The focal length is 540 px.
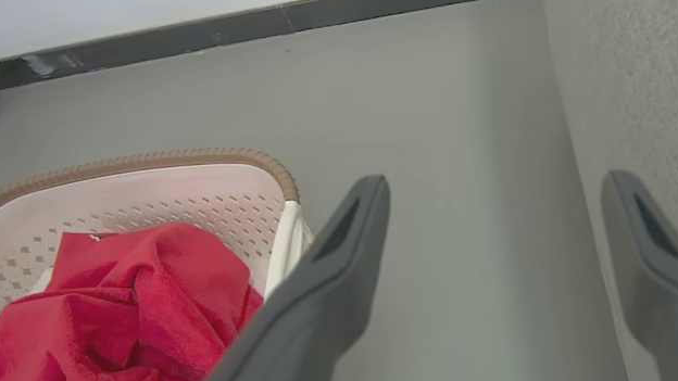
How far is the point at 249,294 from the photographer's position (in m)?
0.469

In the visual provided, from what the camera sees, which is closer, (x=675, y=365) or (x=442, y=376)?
(x=675, y=365)

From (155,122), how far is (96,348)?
0.393 meters

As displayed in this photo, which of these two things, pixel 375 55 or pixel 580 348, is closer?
pixel 580 348

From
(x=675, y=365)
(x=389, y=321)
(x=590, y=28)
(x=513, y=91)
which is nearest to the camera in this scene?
(x=675, y=365)

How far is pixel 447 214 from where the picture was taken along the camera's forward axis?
517 mm

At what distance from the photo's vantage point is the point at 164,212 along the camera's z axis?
0.486m

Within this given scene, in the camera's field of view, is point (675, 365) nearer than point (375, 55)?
Yes

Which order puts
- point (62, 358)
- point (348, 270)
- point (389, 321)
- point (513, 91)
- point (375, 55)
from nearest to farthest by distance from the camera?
point (348, 270) → point (62, 358) → point (389, 321) → point (513, 91) → point (375, 55)

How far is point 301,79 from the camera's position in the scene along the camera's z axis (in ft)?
2.267

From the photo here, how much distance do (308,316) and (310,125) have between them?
571 mm

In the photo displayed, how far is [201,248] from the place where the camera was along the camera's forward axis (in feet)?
1.399

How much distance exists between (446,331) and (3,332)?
306 mm

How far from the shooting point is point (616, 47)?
218 mm

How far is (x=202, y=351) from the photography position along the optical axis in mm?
395

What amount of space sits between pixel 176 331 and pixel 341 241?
1.069 ft

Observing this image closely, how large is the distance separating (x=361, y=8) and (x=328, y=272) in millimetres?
671

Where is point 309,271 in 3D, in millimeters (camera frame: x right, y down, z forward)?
(-4, 13, 87)

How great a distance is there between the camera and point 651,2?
0.187 m

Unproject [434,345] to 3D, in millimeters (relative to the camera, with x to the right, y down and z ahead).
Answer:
(80, 131, 452)

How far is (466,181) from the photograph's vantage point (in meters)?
0.532

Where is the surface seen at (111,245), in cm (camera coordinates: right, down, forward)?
(-16.7, 4.1, 45.3)

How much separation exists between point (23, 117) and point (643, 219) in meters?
0.865
